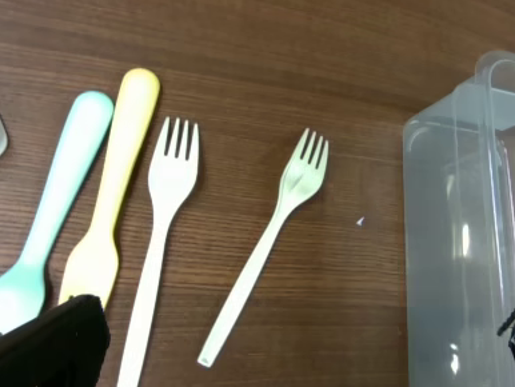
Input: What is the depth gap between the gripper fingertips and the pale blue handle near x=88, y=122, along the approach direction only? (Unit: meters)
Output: Estimated 0.162 m.
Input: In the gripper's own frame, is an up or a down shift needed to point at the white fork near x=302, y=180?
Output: In the tool frame, the vertical direction toward the white fork near x=302, y=180 is down.
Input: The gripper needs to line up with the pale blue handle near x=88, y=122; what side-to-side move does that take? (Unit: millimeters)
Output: 128 mm to the left.
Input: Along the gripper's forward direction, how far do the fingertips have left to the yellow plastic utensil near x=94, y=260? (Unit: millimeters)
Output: 115 mm forward.
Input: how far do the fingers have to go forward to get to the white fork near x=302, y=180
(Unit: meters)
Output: 0.182 m from the fingertips.
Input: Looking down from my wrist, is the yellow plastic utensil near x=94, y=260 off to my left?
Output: Yes.
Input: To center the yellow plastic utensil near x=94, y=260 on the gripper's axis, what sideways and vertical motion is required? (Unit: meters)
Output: It's 0.118 m to the left and 0.077 m down in the gripper's frame.
